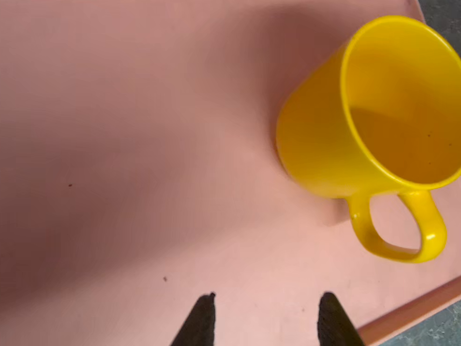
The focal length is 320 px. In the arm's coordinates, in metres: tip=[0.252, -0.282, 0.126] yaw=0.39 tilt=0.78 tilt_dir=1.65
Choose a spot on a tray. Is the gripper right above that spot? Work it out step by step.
Tray: pixel (81, 189)
Spot straight below the gripper: (210, 267)
Error right in the image ≈ -0.078 m
Error up in the image ≈ 0.044 m
Image right, in the arm's axes = (cos(yaw), sin(yaw)) = (cos(0.39), sin(0.39)) = (0.925, 0.380)
Image up, in the arm's axes = (-sin(yaw), cos(yaw)) = (-0.380, 0.925)
Move = error right · image right + error up · image up = -0.078 · (0.925, 0.380) + 0.044 · (-0.380, 0.925) = (-0.089, 0.011) m
Goal = tip + move = (0.252, -0.282) + (-0.089, 0.011) = (0.163, -0.271) m
Distance to move = √((-0.089)² + 0.011²) = 0.090 m
Lined up (within 0.02 m)? 0.090 ≥ 0.02, so no
